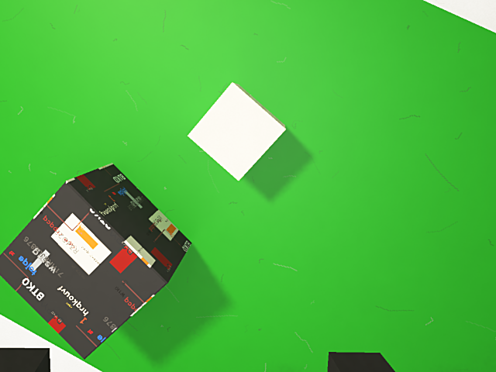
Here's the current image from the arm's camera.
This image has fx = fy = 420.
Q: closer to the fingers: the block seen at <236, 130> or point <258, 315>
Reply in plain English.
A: The block seen at <236, 130>, it's closer.
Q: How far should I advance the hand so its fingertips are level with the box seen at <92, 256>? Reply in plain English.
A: Approximately 0.10m.
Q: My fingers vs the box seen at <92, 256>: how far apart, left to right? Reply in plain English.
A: Roughly 0.05m to the left.
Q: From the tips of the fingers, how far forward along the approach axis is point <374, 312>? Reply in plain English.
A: About 0.13m, forward only.
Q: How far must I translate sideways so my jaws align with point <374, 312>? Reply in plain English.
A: Estimate: 0.11m to the right.
